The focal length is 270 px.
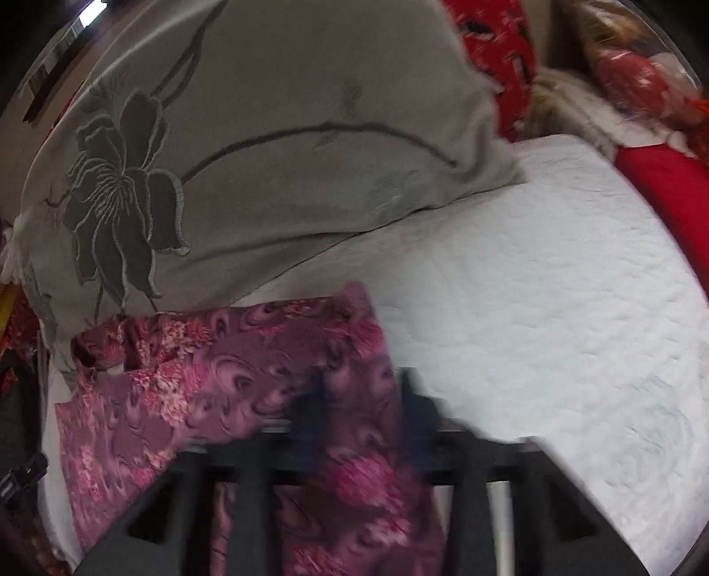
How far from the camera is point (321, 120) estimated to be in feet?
0.38

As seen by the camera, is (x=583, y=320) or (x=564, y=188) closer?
(x=583, y=320)

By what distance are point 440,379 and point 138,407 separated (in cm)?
20.0

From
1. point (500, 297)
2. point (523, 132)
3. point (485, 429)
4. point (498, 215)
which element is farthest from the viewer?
point (523, 132)

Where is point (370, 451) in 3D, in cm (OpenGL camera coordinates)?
(0.5, -6.2, -10.1)

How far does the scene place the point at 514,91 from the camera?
19.4 centimetres

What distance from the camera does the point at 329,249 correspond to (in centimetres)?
18.2

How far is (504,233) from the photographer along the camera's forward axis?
0.15m

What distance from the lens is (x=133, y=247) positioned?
0.14m

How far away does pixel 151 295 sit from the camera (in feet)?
0.51

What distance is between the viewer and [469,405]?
0.11m

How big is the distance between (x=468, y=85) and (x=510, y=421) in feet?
0.59

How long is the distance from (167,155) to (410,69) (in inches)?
5.60

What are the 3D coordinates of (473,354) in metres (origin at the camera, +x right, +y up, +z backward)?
(0.056, -0.026, -0.122)

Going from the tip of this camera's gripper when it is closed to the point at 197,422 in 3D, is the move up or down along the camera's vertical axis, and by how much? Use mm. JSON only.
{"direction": "down", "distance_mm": 32}

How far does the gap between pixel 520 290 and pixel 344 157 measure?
11.9cm

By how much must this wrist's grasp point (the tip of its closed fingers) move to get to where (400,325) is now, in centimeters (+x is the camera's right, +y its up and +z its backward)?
(2.1, 2.4, -1.2)

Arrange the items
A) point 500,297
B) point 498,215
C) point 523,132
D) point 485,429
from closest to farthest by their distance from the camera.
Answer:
point 485,429 → point 500,297 → point 498,215 → point 523,132

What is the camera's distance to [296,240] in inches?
6.22

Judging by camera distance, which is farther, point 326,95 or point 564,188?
point 564,188

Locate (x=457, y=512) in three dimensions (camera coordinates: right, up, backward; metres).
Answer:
(0.023, -0.048, -0.045)

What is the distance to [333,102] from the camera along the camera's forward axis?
0.11 meters

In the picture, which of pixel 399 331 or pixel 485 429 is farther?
pixel 399 331

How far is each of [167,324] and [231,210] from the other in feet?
0.32

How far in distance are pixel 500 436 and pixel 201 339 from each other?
0.582 feet

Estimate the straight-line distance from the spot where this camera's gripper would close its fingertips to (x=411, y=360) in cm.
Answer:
2.6

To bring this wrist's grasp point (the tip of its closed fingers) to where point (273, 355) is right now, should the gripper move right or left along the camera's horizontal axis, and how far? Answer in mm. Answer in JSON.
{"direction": "left", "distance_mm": 45}
